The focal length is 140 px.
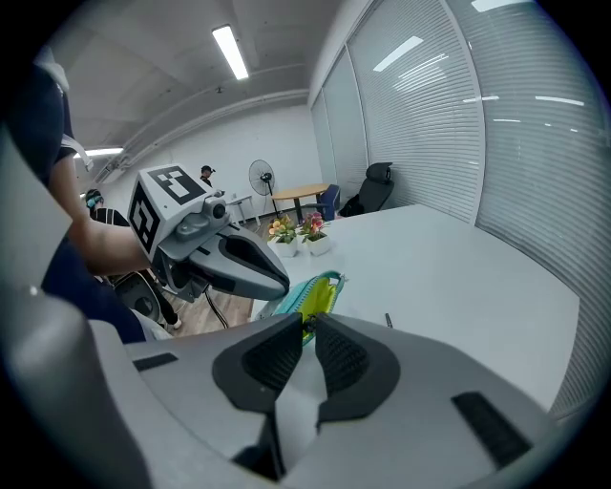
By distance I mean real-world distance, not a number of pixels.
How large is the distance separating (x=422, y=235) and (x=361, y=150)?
51.63 inches

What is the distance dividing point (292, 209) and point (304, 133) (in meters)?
1.817

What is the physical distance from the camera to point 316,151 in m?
3.005

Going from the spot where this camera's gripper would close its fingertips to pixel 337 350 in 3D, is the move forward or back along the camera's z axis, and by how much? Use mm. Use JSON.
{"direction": "back", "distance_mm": 35}

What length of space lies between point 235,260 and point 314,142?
11.806 feet

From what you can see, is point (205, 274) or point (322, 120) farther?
point (322, 120)

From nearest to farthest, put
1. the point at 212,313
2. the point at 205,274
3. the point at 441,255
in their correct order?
the point at 205,274 → the point at 441,255 → the point at 212,313

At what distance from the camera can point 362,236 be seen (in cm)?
59.3

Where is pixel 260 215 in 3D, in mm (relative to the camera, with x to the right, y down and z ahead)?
(-1232, -662, 3492)

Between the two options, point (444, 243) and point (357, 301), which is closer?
point (357, 301)

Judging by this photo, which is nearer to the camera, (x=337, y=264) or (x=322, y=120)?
(x=337, y=264)

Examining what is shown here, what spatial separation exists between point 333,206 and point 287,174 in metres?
2.209

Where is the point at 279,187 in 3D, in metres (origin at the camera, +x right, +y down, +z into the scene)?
(-0.710, -1.279, 3.263)

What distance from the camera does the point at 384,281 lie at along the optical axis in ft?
1.179

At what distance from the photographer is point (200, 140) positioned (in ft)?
8.333

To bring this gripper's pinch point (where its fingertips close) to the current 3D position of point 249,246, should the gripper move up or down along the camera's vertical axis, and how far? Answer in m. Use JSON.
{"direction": "up", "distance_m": 0.047}

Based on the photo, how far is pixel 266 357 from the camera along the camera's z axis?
2.41 inches

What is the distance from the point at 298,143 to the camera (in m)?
2.901

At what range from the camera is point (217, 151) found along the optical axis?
2.722 m

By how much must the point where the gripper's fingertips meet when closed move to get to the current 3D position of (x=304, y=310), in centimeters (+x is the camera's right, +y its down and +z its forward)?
(0.2, 1.7, 3.1)

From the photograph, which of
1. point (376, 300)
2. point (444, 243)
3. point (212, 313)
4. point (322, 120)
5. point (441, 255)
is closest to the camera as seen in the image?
point (376, 300)

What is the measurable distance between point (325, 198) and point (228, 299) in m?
1.590

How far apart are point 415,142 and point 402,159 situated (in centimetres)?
17.2

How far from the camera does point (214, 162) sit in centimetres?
282.0

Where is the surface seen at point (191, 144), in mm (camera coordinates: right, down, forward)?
(-2851, -2350, 2524)

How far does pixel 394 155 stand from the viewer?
3.041 ft

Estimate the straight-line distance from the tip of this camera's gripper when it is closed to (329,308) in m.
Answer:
0.063
